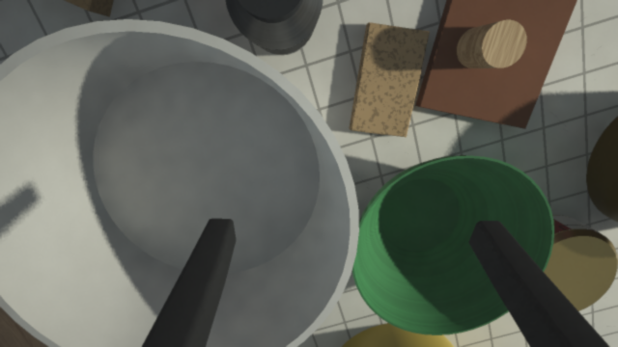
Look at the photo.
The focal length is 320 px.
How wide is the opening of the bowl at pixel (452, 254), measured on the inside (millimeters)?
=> 138
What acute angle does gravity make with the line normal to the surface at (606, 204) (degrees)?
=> 87
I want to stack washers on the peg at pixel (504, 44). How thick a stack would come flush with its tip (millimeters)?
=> 34
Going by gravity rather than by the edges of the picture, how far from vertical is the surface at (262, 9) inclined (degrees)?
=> 90
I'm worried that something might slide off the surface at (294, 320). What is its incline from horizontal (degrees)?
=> 85
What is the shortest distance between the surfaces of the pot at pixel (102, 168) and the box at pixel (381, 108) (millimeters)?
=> 25
